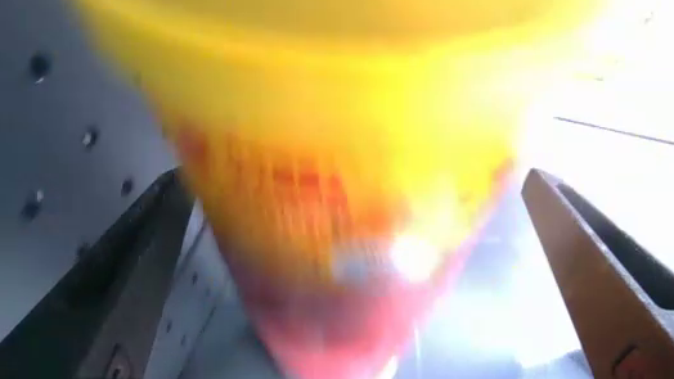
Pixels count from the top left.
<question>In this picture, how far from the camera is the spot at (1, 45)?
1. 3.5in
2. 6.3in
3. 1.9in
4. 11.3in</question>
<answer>1. 3.5in</answer>
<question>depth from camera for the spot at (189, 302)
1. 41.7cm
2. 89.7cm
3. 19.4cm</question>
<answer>3. 19.4cm</answer>
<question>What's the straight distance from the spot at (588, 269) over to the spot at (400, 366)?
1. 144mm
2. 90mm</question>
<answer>1. 144mm</answer>
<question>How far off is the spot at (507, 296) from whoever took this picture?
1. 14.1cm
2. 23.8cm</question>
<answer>2. 23.8cm</answer>
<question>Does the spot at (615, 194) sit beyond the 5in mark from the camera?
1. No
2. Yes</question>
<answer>2. Yes</answer>
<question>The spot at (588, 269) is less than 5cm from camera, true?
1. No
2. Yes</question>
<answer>1. No</answer>
